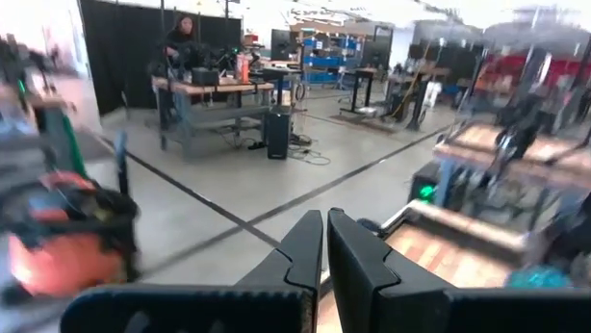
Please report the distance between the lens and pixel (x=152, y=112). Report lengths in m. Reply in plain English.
Along the camera's viewing axis, pixel (x=152, y=112) is 5.598 metres out.
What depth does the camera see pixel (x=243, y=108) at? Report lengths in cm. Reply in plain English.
The depth of pixel (x=243, y=108) is 409.5 centimetres.
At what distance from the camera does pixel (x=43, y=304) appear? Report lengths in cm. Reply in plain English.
The distance from the camera to pixel (x=43, y=304) is 156.5 centimetres.
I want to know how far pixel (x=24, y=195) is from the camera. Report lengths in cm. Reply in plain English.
Relative to the camera, pixel (x=24, y=195) sits at a depth of 154.7 centimetres.
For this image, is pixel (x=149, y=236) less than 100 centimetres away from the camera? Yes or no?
No
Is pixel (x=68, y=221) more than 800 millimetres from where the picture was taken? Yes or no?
Yes
